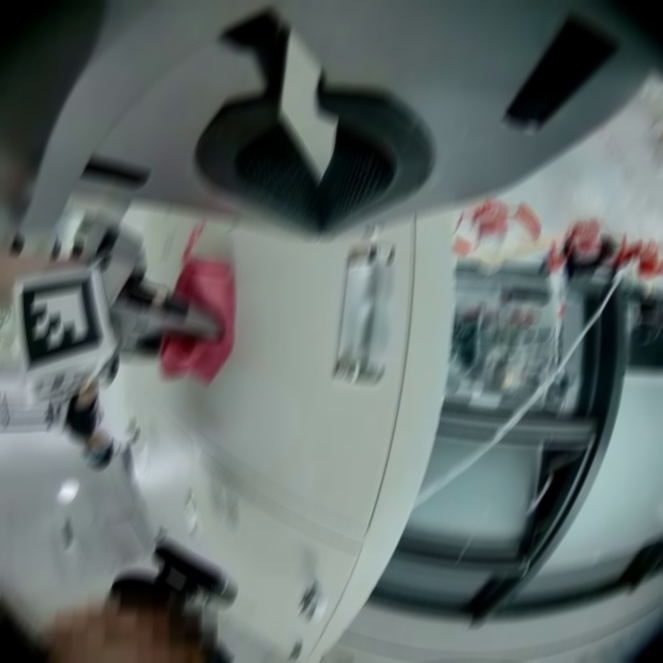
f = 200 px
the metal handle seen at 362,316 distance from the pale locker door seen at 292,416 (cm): 11.3
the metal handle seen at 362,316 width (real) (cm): 3.9
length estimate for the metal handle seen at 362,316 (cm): 10.9
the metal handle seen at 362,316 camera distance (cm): 15.4
